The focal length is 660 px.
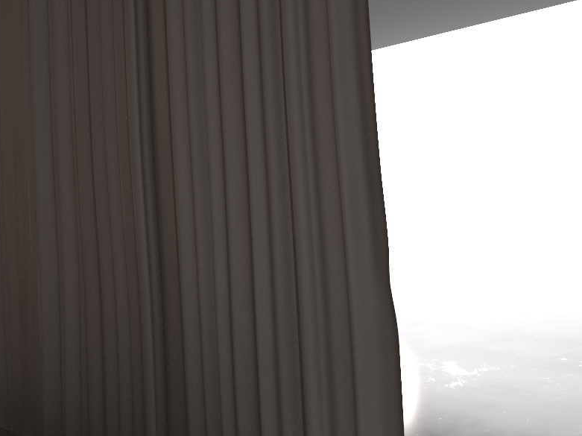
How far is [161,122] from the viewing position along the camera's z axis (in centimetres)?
148

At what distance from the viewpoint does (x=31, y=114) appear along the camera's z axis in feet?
6.10

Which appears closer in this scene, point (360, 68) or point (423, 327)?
point (360, 68)

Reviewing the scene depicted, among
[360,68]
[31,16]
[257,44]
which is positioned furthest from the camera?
[31,16]

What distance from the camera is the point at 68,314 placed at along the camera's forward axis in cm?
176

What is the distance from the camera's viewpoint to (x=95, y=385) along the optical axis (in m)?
1.69

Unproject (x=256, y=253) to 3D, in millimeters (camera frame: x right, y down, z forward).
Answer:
(-66, 68, 1263)

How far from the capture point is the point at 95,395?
1.69m

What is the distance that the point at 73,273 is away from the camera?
1.76 meters

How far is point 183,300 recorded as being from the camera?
142cm

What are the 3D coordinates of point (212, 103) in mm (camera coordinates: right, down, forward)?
(-161, -232, 1329)

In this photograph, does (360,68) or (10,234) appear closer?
(360,68)

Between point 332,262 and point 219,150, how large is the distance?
349mm

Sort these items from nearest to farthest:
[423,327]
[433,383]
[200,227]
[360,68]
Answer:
[360,68] → [200,227] → [433,383] → [423,327]

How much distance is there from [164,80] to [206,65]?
0.58 ft

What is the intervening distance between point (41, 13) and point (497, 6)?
6616 millimetres

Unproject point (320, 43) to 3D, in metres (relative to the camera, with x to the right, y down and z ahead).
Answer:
(0.05, -0.31, 1.16)

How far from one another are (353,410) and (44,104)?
4.06ft

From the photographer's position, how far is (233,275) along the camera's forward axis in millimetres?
1307

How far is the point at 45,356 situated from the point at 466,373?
2128mm

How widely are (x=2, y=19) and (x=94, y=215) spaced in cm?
77

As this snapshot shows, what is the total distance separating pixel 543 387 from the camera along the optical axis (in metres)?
2.98

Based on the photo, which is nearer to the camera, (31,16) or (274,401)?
(274,401)
